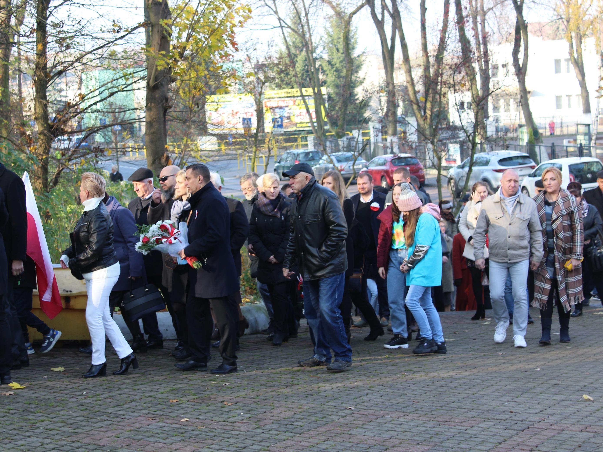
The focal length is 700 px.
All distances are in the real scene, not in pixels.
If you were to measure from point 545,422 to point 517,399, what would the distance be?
629 millimetres

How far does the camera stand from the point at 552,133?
2568 inches

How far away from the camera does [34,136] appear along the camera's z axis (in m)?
13.2

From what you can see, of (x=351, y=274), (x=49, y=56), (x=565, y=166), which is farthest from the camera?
(x=565, y=166)

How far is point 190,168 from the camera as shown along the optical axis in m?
6.65

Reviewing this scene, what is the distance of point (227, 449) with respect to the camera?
15.4 feet

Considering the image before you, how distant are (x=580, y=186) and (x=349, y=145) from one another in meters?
27.6

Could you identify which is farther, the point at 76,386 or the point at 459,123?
the point at 459,123

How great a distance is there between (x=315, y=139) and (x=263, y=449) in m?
34.5

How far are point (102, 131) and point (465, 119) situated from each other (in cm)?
1227

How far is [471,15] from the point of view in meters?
21.7

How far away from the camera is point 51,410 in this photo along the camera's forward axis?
18.1 feet

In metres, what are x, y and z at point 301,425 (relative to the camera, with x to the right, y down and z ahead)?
(0.00, 1.48, 5.21)

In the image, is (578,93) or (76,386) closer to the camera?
(76,386)

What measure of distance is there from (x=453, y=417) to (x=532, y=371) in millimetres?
1805

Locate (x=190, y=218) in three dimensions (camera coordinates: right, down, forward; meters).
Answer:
(-1.07, -0.07, 6.77)

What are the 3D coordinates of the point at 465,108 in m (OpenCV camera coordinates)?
(4.71, -3.36, 20.24)

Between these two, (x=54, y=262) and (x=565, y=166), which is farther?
(x=565, y=166)

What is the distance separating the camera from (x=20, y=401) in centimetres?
577

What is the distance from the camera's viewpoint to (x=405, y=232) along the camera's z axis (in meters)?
7.72

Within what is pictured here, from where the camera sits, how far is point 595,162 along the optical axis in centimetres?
2418

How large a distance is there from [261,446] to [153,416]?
3.61 feet

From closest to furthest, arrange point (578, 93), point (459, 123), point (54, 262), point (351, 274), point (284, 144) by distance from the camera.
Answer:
point (351, 274) < point (54, 262) < point (459, 123) < point (284, 144) < point (578, 93)
